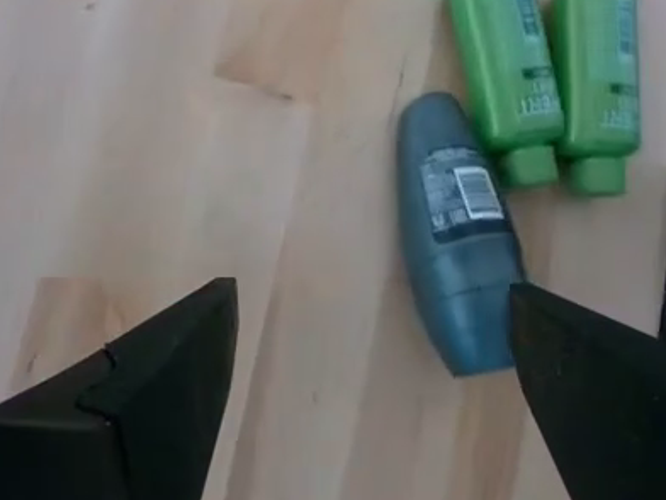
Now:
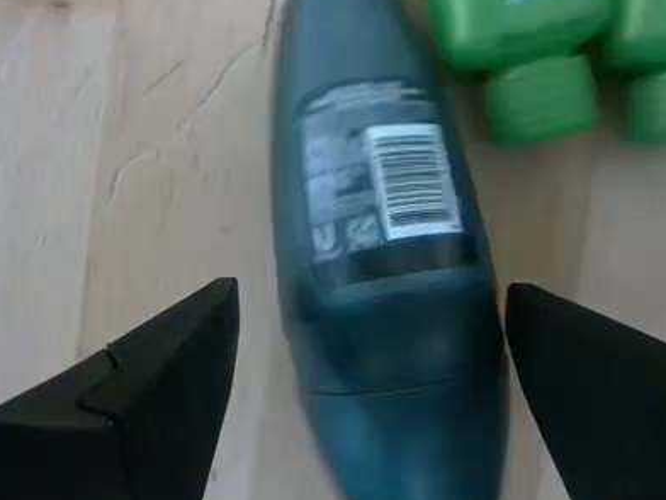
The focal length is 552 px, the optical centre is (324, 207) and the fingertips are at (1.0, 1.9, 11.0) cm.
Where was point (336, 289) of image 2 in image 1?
[446, 243]
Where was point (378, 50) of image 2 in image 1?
[455, 133]
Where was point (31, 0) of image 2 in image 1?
[273, 93]
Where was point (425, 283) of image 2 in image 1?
[489, 238]
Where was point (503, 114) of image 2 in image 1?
[513, 172]
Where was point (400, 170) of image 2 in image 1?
[472, 189]
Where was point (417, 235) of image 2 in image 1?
[484, 217]
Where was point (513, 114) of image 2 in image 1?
[518, 172]
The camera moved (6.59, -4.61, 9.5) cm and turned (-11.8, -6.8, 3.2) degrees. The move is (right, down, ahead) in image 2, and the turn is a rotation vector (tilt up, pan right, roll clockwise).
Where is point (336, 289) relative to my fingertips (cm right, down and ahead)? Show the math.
In image 1: (446, 243)
Lens distortion: small
Without the rotation = (446, 243) rotated by (11.8, 6.8, -3.2) degrees = (517, 119)
Parallax in x = 517 − 336 = 181 px
Pixels from centre = 517 − 324 = 193 px
Depth = (focal length × move right − pixels from centre × move ahead) / parallax = (552 × 6.59 − 193 × 9.5) / 181 = (3637.68 − 1833.5) / 181 = 1804.18 / 181 = 10.0 cm
Right of the camera = (x − centre x) × depth / focal length = (336 − 324) × 10.0 / 552 = 0.2 cm
Down from the camera = (y − centre y) × depth / focal length = (289 − 207) × 10.0 / 552 = 1.5 cm
From the fingertips = (right, down, depth) − fingertips = (0.2, 1.5, 10.0) − (1.0, 1.9, 11.0) = (-0.8, -0.4, -1.0) cm
Would closing now pinch that exact spot? yes
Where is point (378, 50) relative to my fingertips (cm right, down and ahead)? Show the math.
In image 1: (455, 133)
Lens distortion: small
Without the rotation = (455, 133) rotated by (11.8, 6.8, -3.2) degrees = (528, -3)
Parallax in x = 528 − 378 = 150 px
Pixels from centre = 528 − 324 = 204 px
Depth = (focal length × move right − pixels from centre × move ahead) / parallax = (552 × 6.59 − 204 × 9.5) / 150 = (3637.68 − 1938) / 150 = 1699.68 / 150 = 11.3 cm
Right of the camera = (x − centre x) × depth / focal length = (378 − 324) × 11.3 / 552 = 1.1 cm
Down from the camera = (y − centre y) × depth / focal length = (50 − 207) × 11.3 / 552 = -3.2 cm
From the fingertips = (right, down, depth) − fingertips = (1.1, -3.2, 11.3) − (1.0, 1.9, 11.0) = (0.1, -5.1, 0.3) cm
Would closing now pinch that exact spot? no
